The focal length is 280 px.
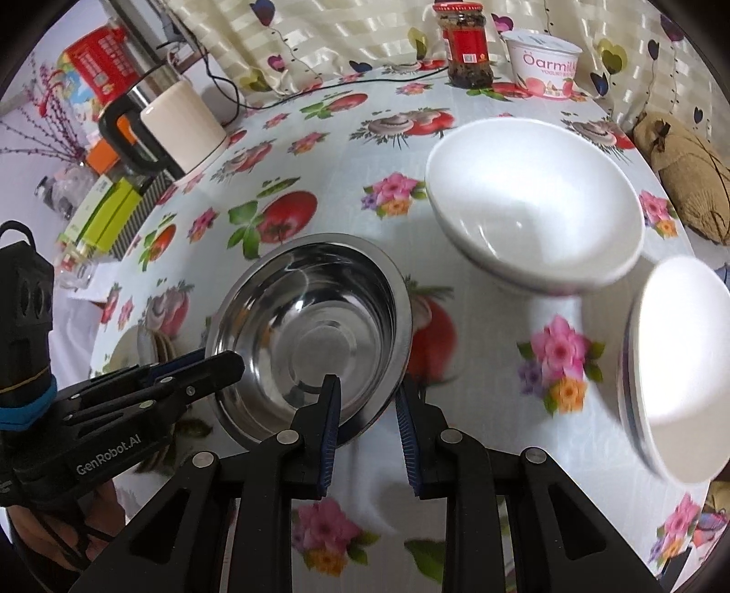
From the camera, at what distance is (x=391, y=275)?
138 mm

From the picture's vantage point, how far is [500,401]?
5.12 inches

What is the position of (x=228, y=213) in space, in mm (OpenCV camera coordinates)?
(-159, -113, 287)

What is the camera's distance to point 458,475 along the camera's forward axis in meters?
0.061

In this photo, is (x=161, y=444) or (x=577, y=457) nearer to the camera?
(x=161, y=444)

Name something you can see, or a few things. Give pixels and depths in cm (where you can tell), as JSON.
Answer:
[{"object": "brown cloth bag", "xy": [685, 169]}, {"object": "steel bowl", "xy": [315, 329], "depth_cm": 17.5}, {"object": "red-lidded jar", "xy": [468, 46]}, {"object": "pale yellow plate", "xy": [137, 347], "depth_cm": 20.7}, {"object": "cream kettle", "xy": [183, 123], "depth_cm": 32.1}, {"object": "yogurt tub", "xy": [543, 64]}]

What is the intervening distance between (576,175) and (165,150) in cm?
55.0

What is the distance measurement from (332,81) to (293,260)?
0.478 m

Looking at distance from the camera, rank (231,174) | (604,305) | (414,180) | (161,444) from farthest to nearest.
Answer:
(231,174)
(414,180)
(604,305)
(161,444)

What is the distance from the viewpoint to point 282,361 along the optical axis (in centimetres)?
16.9

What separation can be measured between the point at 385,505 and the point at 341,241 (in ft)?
0.494

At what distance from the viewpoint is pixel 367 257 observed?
5.77 inches

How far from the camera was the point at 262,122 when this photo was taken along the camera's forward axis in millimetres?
418

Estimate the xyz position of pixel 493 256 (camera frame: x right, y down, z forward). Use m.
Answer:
(0.046, -0.019, 0.092)

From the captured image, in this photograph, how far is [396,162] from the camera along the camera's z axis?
9.20 inches

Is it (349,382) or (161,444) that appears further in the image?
(349,382)

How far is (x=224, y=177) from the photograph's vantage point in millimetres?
343

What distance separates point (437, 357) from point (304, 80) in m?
0.574
